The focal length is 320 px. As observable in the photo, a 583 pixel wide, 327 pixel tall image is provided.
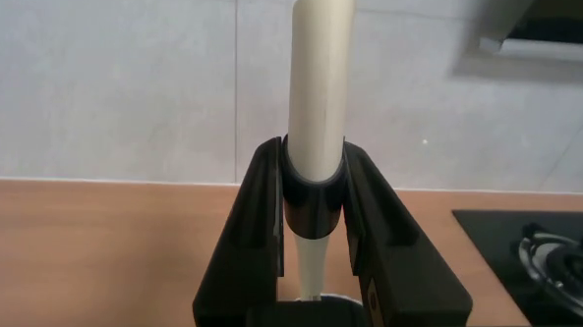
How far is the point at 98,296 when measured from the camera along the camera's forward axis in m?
0.482

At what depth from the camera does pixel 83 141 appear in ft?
2.294

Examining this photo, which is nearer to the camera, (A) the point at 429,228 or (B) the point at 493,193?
(A) the point at 429,228

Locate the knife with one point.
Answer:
(318,74)

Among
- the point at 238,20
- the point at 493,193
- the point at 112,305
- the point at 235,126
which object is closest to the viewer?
the point at 112,305

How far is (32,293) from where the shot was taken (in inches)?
18.52

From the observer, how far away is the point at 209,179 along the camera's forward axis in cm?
77.9

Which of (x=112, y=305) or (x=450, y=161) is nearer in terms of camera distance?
(x=112, y=305)

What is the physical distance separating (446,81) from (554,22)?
0.192 metres

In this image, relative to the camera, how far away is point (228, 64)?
623 millimetres

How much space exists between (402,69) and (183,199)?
533 mm

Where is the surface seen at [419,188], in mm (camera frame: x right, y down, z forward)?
(340, 66, 857)

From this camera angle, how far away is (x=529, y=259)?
66.5 cm

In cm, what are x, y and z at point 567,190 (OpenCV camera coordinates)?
(80.0, 7.7, 92.8)

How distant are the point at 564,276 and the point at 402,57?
1.758 feet

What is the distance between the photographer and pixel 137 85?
632mm

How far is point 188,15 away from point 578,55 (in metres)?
0.679

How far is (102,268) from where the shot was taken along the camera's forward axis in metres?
0.520
